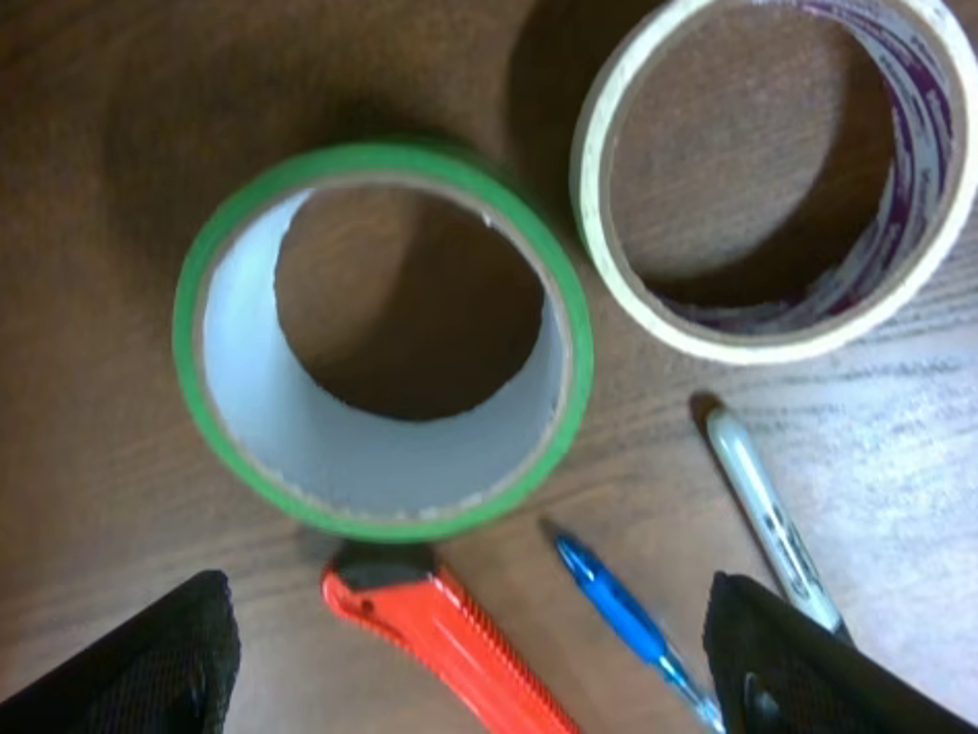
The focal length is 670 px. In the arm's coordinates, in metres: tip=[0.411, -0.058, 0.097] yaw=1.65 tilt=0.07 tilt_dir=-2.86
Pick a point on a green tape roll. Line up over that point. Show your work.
Green tape roll: at (383, 478)
Going straight down, the gripper lands at: (483, 354)
Error right in the picture ≈ -0.025 m
Error up in the picture ≈ -0.021 m
Picture right, in the arm's axes = (cos(yaw), sin(yaw)) = (cos(1.65), sin(1.65)) = (-0.079, 0.997)
Picture up, in the arm's axes = (-sin(yaw), cos(yaw)) = (-0.997, -0.079)
Move = error right × picture right + error up × picture up = -0.025 × (-0.079, 0.997) + (-0.021) × (-0.997, -0.079) = (0.023, -0.023) m
Goal = tip + move = (0.411, -0.058) + (0.023, -0.023) = (0.434, -0.081) m
Distance to move = √(0.023² + (-0.023)²) = 0.033 m
Lined up already (within 0.02 m)? 0.033 ≥ 0.02, so no
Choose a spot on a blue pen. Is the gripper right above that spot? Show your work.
Blue pen: at (613, 600)
Going straight down, the gripper lands at: (483, 354)
Error right in the picture ≈ 0.042 m
Error up in the picture ≈ -0.080 m
Picture right, in the arm's axes = (cos(yaw), sin(yaw)) = (cos(1.65), sin(1.65)) = (-0.079, 0.997)
Picture up, in the arm's axes = (-sin(yaw), cos(yaw)) = (-0.997, -0.079)
Move = error right × picture right + error up × picture up = 0.042 × (-0.079, 0.997) + (-0.080) × (-0.997, -0.079) = (0.076, 0.048) m
Goal = tip + move = (0.411, -0.058) + (0.076, 0.048) = (0.487, -0.010) m
Distance to move = √(0.076² + 0.048²) = 0.090 m
Lined up (within 0.02 m)? 0.090 ≥ 0.02, so no
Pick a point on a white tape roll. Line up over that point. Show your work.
White tape roll: at (902, 23)
Going straight down, the gripper lands at: (483, 354)
Error right in the picture ≈ 0.089 m
Error up in the picture ≈ 0.084 m
Picture right, in the arm's axes = (cos(yaw), sin(yaw)) = (cos(1.65), sin(1.65)) = (-0.079, 0.997)
Picture up, in the arm's axes = (-sin(yaw), cos(yaw)) = (-0.997, -0.079)
Move = error right × picture right + error up × picture up = 0.089 × (-0.079, 0.997) + 0.084 × (-0.997, -0.079) = (-0.091, 0.082) m
Goal = tip + move = (0.411, -0.058) + (-0.091, 0.082) = (0.320, 0.024) m
Distance to move = √((-0.091)² + 0.082²) = 0.122 m
Lined up already (within 0.02 m)? 0.122 ≥ 0.02, so no
